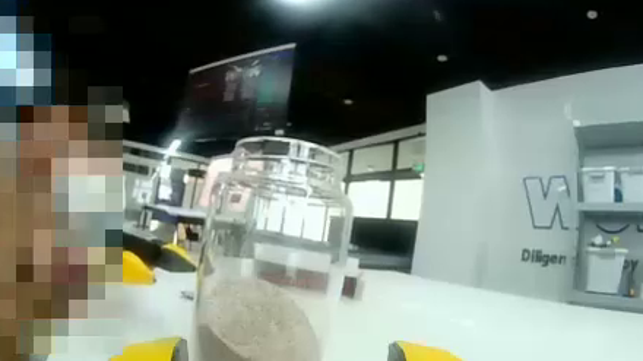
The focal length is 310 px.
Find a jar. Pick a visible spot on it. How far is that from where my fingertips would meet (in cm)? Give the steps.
Where the fingertips would meet: pixel (312, 324), depth ≈ 12.8 cm
Jar: pixel (275, 250), depth ≈ 12.2 cm
Forward = object depth − fingertip depth = 12.2 − 12.8 = -0.6 cm
Right of the fingertips ≈ -1.6 cm
Down from the fingertips ≈ -3.4 cm
Straight-line distance = √(forward² + right² + down²) = √((-0.6)² + (-1.6)² + (-3.4)²) = 3.8 cm
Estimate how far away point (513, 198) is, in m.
2.210
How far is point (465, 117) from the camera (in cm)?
257.4
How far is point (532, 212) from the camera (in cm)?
203.0
